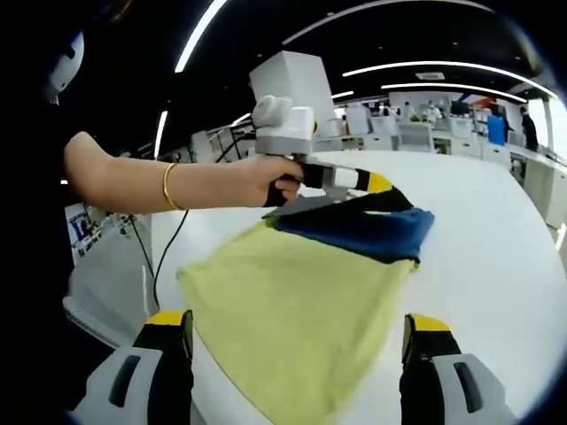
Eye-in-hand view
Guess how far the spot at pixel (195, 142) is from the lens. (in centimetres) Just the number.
478.5
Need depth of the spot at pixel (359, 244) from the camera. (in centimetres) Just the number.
28.1
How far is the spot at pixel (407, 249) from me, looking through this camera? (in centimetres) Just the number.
22.9
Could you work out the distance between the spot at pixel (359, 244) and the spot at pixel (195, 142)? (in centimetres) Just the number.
610.7
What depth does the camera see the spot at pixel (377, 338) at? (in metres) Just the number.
0.149
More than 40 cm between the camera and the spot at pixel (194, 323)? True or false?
false
